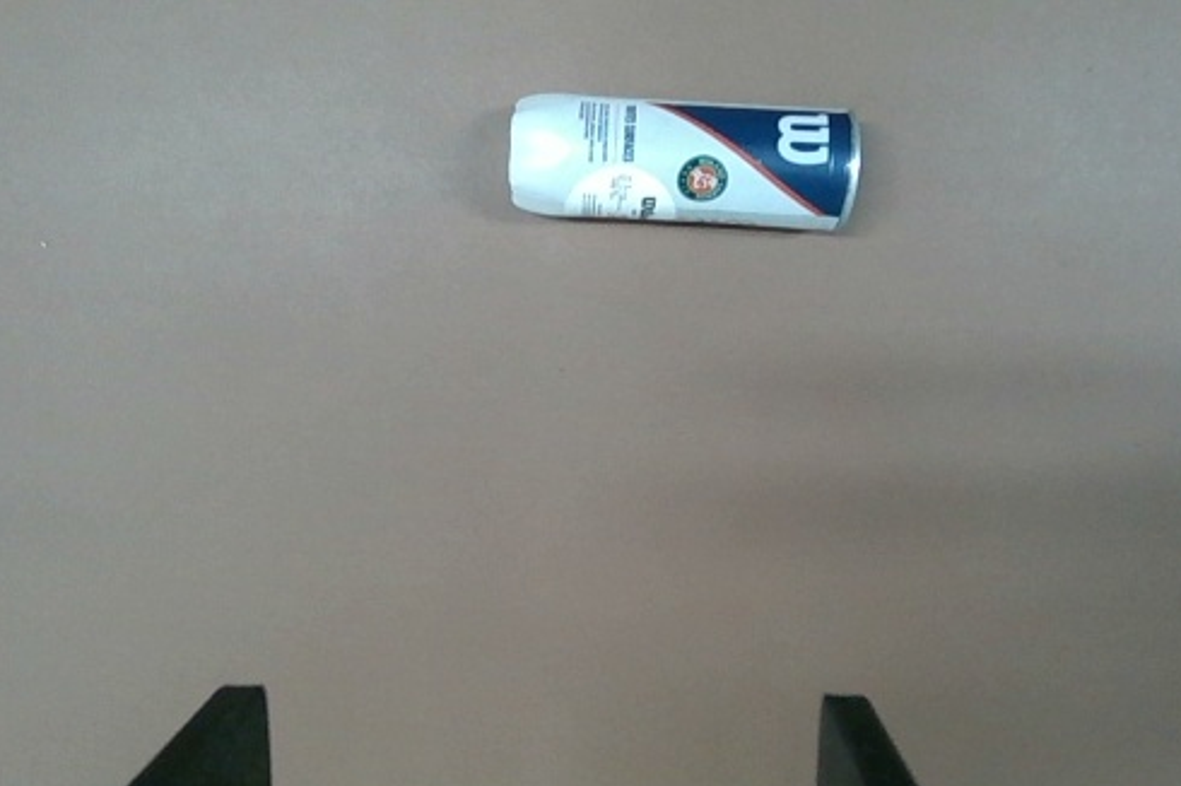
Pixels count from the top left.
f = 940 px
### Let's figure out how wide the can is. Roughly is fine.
69 millimeters

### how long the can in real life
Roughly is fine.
209 millimeters

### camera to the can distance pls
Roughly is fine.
561 millimeters

